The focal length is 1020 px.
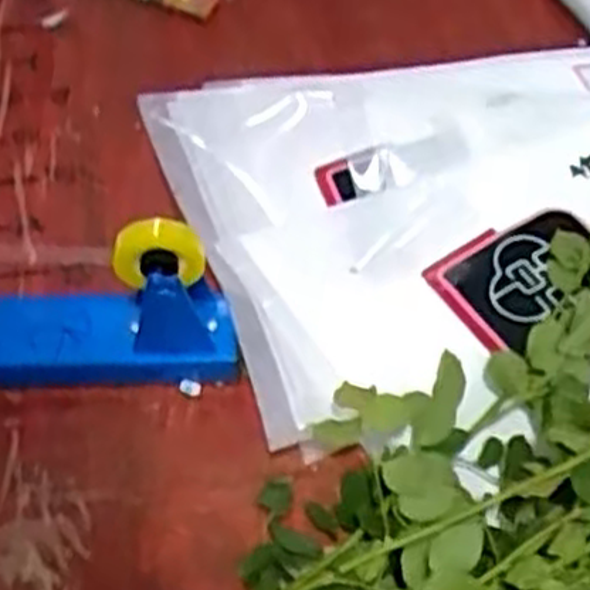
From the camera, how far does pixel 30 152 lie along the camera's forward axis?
2.891ft

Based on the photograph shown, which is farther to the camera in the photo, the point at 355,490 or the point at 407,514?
the point at 355,490

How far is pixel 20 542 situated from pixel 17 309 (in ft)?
0.547

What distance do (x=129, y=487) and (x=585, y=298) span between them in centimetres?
34.8

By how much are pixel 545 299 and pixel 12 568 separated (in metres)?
0.420

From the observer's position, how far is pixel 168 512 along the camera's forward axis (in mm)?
688

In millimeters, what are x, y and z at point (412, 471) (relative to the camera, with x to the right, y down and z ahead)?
(73, 110, 638)

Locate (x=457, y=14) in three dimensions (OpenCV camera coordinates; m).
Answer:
(0.171, -0.295, 1.076)

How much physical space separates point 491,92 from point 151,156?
29.8cm

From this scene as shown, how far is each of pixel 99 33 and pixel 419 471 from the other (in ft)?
1.874

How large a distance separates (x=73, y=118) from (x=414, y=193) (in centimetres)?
31.5

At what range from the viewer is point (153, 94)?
3.036 ft

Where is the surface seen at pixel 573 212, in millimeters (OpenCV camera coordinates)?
(226, -67, 824)

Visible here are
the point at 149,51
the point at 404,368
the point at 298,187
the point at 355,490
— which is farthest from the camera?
the point at 149,51

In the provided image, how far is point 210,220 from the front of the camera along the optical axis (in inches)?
32.39

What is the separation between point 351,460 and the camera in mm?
710

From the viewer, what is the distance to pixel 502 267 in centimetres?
78.6

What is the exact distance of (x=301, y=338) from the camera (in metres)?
0.743

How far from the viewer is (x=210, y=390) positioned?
0.744m

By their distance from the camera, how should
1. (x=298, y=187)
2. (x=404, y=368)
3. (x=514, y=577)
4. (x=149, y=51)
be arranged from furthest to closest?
(x=149, y=51)
(x=298, y=187)
(x=404, y=368)
(x=514, y=577)

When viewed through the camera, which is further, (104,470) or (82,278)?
(82,278)

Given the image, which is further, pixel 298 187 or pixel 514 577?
pixel 298 187

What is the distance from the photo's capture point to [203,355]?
2.403 ft
